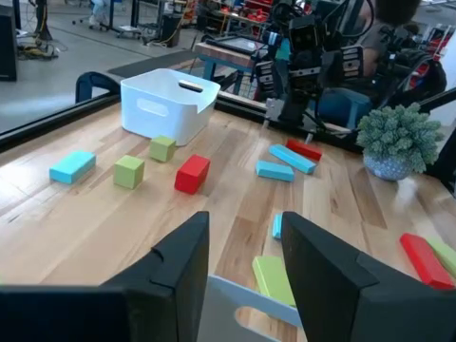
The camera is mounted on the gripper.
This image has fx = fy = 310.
From the camera's view, which side of the red block seen at (432, 274) should you push, right or left, to slide it away from the small teal block seen at (71, 167)? -> left
Would turning the camera left swing it toward or away from the red block seen at (432, 274)? -> away from
If y coordinates were measured upward from the bottom edge of the photo, which of the red block seen at (432, 274) or the yellow-green cube seen at (128, 165) would have the smaller y? -> the red block
A caption banner slides in from one edge of the photo. From which edge, bottom or top, must it come to cover the red block seen at (432, 274) before the yellow-green cube seen at (128, 165)? -> bottom
If the hand sits mid-frame, which side of it, right or left, has more room to spare because of the yellow-green cube seen at (128, 165)? -> right
